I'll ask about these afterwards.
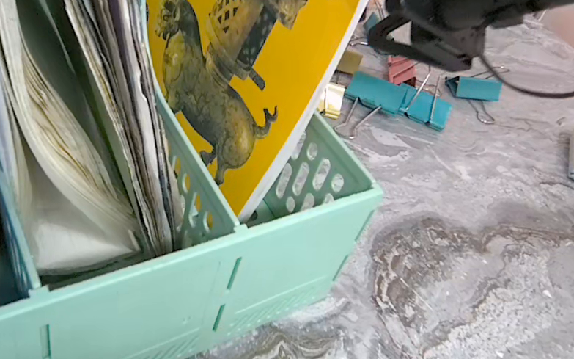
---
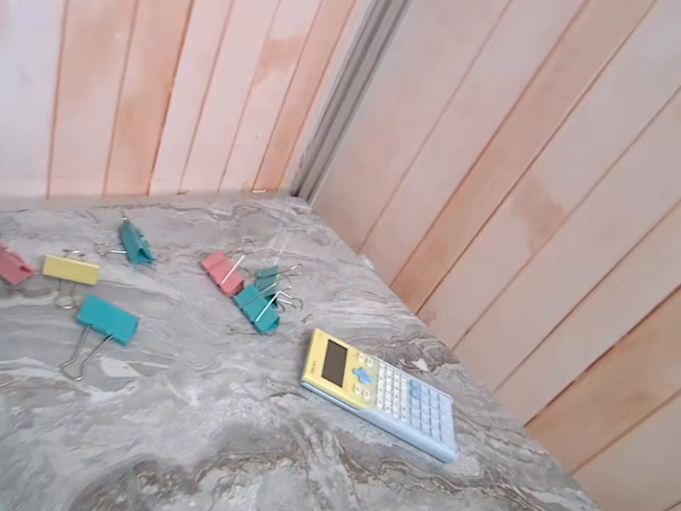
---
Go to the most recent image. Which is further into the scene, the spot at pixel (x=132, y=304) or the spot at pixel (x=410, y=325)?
spot at pixel (x=410, y=325)
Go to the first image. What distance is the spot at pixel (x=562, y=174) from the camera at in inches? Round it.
19
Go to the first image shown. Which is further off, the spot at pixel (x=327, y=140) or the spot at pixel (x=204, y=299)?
spot at pixel (x=327, y=140)
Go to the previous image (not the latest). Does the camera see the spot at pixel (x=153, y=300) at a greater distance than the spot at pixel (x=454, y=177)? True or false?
false
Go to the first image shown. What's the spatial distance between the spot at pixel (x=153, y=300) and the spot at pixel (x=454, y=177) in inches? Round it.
12
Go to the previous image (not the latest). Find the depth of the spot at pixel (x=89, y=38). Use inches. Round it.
6
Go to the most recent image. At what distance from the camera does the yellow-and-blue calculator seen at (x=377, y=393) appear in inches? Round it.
20
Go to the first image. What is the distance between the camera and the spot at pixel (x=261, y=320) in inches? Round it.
11
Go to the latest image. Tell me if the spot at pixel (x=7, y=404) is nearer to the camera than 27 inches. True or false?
true
